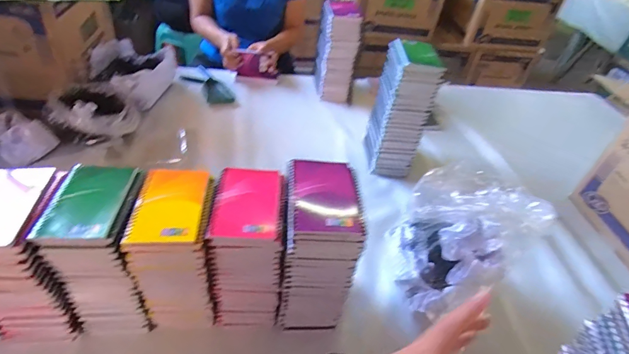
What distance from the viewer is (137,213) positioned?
48.0cm

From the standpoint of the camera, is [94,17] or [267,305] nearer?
[267,305]

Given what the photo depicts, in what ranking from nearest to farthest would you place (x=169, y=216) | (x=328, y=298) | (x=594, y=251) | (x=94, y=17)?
(x=169, y=216) < (x=328, y=298) < (x=594, y=251) < (x=94, y=17)

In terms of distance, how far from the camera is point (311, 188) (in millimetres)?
487

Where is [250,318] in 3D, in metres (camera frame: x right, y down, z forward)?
(-0.098, 0.217, 0.583)

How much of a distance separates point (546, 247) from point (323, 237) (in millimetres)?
576

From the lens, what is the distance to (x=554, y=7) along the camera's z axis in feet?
5.31

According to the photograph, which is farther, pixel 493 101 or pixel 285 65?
pixel 285 65

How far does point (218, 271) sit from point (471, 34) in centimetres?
164.4

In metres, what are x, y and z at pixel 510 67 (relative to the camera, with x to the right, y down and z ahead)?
(0.917, -0.512, 1.782)

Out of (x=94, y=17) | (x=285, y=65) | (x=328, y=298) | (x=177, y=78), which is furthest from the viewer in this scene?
(x=285, y=65)

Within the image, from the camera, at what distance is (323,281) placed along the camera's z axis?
1.657ft

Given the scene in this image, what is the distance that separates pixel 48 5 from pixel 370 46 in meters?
1.24

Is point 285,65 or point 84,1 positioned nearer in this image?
point 84,1

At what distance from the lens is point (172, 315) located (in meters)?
0.56

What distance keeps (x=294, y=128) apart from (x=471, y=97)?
693mm

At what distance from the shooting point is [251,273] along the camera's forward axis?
504mm

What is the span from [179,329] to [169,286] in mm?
115

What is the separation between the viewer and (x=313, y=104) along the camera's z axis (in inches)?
42.90

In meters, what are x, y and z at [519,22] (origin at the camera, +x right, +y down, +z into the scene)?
(0.899, -0.677, 1.673)

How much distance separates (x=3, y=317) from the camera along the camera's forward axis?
49.9 cm

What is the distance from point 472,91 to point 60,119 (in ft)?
3.96

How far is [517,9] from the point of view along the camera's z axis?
1628 millimetres
